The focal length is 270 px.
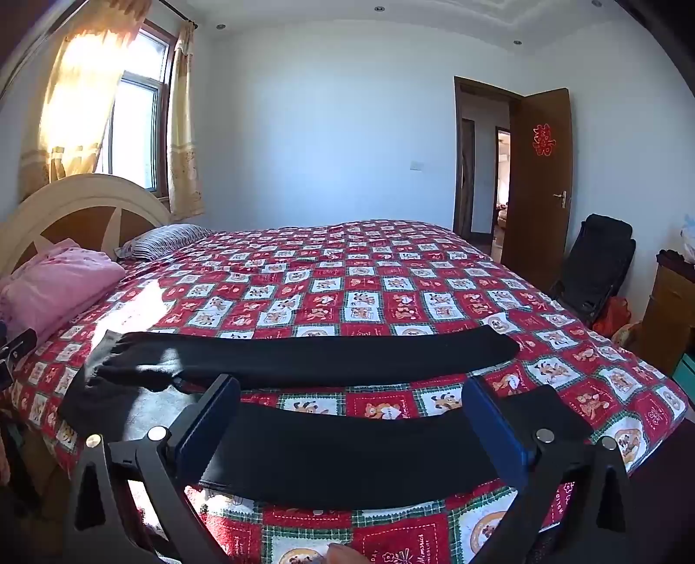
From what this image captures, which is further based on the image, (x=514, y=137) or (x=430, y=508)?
(x=514, y=137)

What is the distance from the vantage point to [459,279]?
707mm

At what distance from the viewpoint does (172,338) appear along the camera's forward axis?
1.395ft

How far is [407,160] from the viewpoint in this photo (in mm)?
2071

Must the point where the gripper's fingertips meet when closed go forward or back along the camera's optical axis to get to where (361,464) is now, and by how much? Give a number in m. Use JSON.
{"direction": "forward", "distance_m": 0.108}

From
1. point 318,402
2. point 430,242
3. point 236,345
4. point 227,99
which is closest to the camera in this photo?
point 318,402

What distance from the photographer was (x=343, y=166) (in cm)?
207.9

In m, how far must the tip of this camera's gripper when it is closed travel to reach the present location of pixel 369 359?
0.27

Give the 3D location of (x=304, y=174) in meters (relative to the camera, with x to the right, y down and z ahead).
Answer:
(-0.378, -1.053, 2.090)

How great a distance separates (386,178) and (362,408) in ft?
7.16

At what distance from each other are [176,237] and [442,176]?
213.8 cm

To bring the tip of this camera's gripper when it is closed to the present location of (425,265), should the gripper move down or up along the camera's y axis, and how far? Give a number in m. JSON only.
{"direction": "up", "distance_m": 0.139}

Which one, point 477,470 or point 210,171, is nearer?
point 477,470

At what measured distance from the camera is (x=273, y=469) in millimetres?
231

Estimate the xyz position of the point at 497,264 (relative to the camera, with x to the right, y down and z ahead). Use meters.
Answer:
(0.526, -0.120, 0.848)

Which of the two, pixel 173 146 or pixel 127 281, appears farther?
pixel 173 146

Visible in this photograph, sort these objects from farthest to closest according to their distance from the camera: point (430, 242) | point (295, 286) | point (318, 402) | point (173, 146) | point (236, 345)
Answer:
1. point (173, 146)
2. point (430, 242)
3. point (295, 286)
4. point (236, 345)
5. point (318, 402)

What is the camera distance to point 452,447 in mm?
237

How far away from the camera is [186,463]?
0.06m

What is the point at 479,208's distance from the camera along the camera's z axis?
3.58 meters

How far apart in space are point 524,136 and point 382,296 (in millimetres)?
2571

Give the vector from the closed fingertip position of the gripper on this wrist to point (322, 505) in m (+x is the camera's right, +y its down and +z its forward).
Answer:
(-0.027, 0.164, 0.073)

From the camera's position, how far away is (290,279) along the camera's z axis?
28.88 inches

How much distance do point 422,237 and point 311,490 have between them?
3.508ft

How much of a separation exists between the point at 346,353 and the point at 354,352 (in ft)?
0.04

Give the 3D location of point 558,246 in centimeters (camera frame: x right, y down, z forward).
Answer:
(172.8, -43.1, 168.6)

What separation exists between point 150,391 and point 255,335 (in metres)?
0.23
